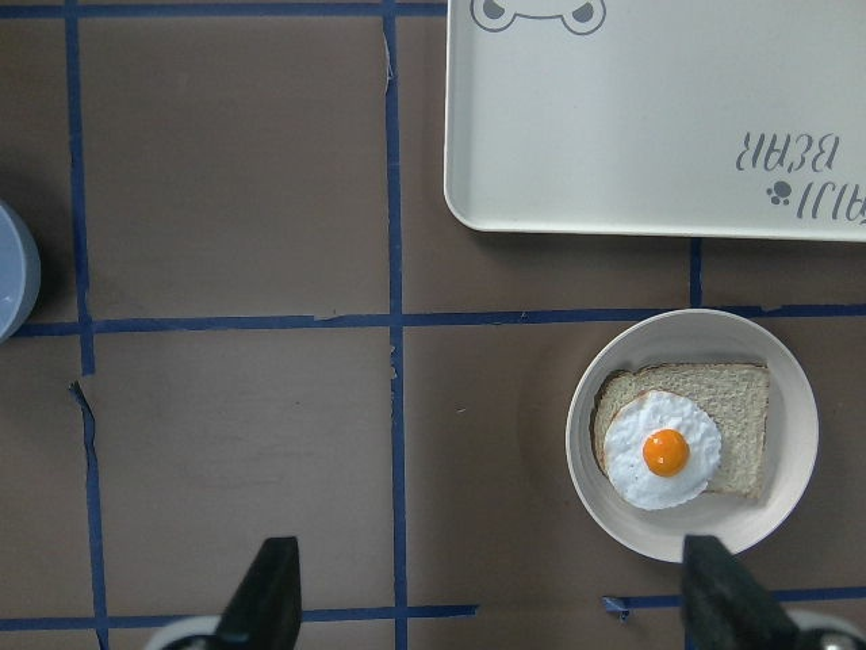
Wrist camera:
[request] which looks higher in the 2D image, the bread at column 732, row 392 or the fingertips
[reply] The bread at column 732, row 392.
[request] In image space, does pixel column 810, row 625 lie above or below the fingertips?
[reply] Below.
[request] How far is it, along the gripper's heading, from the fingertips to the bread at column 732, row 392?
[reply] 33.2 cm.
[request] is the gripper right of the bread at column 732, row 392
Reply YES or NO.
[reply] NO
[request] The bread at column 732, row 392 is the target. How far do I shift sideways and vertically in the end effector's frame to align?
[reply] 21.7 cm right, 3.1 cm down.
